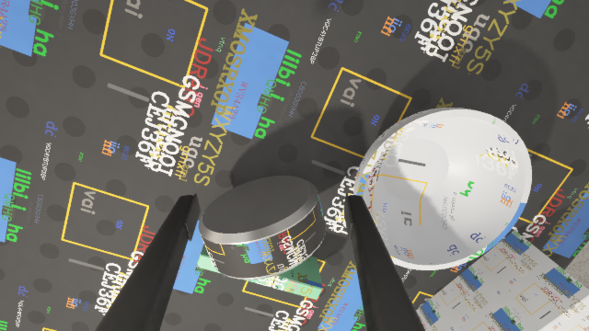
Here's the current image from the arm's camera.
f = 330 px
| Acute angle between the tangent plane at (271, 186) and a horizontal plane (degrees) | 90 deg |
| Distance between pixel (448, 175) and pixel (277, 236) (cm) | 15.9 centimetres |
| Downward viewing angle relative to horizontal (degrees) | 69 deg |
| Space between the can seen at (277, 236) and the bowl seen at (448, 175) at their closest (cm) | 2.2 centimetres |
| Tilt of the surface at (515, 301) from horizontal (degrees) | 90 deg |
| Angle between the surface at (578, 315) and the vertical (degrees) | 90 deg |
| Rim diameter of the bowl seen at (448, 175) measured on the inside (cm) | 11.1 centimetres |
